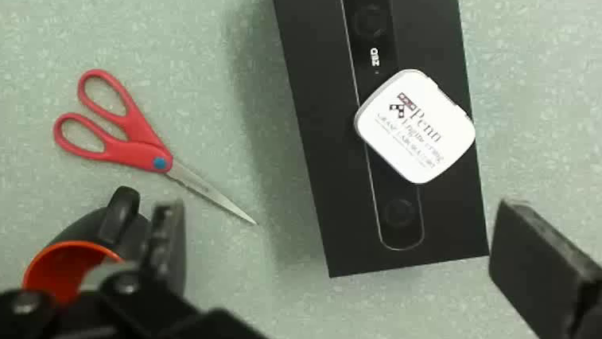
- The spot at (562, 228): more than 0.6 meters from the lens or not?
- no
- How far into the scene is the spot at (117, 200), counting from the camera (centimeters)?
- 39.6 centimeters
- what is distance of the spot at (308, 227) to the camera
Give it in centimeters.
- 46.5 centimeters
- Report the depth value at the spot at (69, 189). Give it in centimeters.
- 45.4 centimeters
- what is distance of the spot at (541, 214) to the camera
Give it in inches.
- 18.2 inches
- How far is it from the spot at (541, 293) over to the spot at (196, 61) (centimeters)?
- 32.6 centimeters
